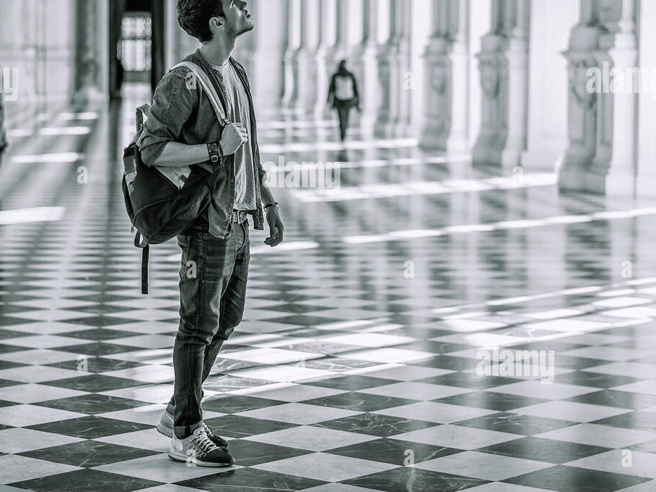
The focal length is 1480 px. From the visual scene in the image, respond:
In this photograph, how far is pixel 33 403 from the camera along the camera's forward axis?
6.38 meters

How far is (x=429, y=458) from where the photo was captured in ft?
18.0

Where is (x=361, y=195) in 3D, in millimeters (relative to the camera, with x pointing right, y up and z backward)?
(375, 573, -16782)

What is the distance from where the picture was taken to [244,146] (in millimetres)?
5367

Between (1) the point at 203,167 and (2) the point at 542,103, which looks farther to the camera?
(2) the point at 542,103

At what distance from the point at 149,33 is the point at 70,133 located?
2511 centimetres

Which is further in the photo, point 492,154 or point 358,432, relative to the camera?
point 492,154

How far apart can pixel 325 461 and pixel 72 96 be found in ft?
145

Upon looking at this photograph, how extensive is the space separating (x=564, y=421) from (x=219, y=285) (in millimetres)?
1714

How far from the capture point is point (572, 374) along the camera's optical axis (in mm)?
7079

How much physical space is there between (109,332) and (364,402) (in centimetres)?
220

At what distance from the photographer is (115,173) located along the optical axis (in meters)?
19.6

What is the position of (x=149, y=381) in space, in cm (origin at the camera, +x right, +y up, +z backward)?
(-83, -63, -690)

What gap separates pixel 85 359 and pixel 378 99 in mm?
25835

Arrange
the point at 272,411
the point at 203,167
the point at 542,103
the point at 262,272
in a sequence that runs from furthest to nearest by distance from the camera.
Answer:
the point at 542,103 → the point at 262,272 → the point at 272,411 → the point at 203,167

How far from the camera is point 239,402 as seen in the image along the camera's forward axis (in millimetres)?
6489

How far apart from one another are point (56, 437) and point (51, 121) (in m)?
29.7

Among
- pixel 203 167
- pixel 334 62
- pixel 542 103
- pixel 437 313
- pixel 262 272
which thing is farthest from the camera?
pixel 334 62

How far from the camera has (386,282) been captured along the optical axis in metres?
10.2

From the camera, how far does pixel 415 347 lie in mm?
7771

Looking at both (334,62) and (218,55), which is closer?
(218,55)

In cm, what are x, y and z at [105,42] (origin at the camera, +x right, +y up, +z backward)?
(-739, 676, -4882)

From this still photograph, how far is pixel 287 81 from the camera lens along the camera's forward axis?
4659 cm
